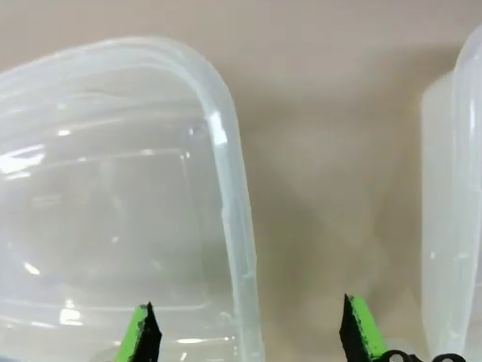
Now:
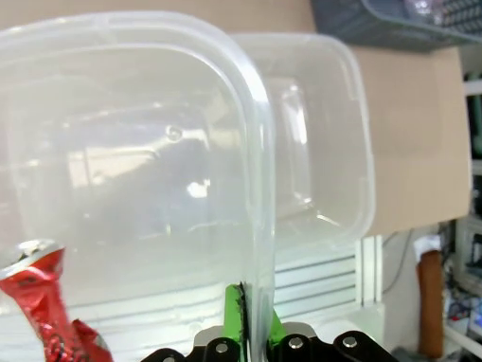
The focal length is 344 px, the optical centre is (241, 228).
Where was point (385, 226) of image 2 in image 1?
out of view
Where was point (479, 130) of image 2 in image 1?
out of view
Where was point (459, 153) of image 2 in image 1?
out of view
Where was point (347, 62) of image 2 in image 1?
out of view
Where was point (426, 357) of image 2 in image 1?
out of view
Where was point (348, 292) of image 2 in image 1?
out of view
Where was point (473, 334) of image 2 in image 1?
out of view
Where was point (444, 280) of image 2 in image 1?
out of view
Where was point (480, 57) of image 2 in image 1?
out of view
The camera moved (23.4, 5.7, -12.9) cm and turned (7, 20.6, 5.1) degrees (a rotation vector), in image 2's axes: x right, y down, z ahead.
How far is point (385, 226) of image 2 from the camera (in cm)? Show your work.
In image 1: out of view, so can't triangulate
Depth ≈ 45.2 cm
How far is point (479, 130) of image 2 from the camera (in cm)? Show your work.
In image 1: out of view, so can't triangulate
Depth ≈ 129.0 cm
